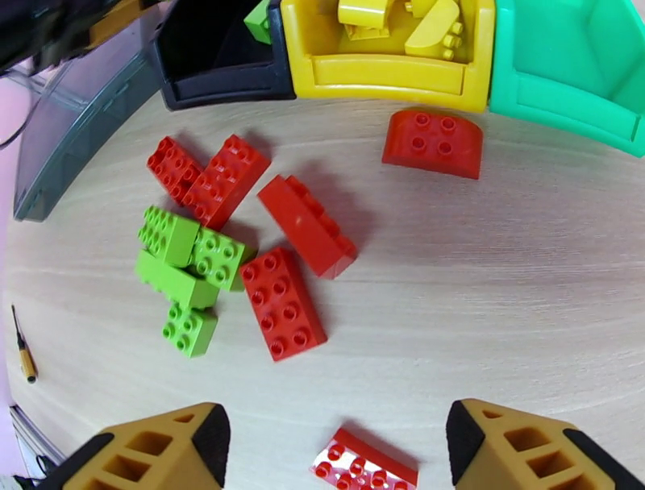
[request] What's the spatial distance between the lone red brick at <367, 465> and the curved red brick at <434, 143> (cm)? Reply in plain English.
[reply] Just about 19.6 centimetres.
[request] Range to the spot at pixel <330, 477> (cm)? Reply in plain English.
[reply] About 17.8 centimetres.
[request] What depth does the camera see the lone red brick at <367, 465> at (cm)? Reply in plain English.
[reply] It's 17.4 centimetres away.
